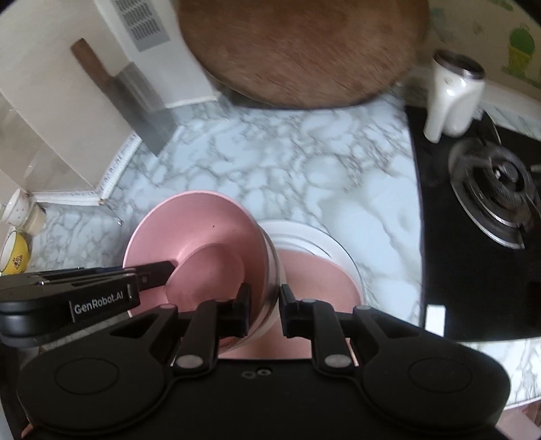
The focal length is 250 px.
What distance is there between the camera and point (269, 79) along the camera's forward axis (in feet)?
1.24

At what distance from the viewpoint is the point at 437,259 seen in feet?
0.83

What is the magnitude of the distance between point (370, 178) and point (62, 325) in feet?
1.22

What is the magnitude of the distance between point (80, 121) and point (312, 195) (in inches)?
15.75

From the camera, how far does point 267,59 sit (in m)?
0.34

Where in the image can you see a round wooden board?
(301,51)

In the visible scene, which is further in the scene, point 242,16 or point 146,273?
point 242,16

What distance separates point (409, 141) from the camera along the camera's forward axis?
1.150 feet

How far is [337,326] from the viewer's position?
7.7 centimetres

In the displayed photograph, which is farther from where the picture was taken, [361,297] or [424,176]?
[424,176]

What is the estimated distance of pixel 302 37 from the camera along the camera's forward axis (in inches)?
11.57

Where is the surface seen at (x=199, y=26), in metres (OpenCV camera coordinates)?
(-0.101, -0.314, 0.284)

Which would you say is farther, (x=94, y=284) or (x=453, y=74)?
(x=453, y=74)

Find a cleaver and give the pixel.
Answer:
(135, 102)

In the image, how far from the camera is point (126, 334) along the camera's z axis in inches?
2.78

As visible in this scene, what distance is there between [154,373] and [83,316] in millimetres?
70

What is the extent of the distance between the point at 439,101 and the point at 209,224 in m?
0.34

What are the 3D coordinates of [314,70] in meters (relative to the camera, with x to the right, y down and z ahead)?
(0.083, -0.262, 0.350)

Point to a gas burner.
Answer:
[497,200]

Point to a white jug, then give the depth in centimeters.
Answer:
(453,98), 24.1 centimeters

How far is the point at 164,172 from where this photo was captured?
0.45 metres
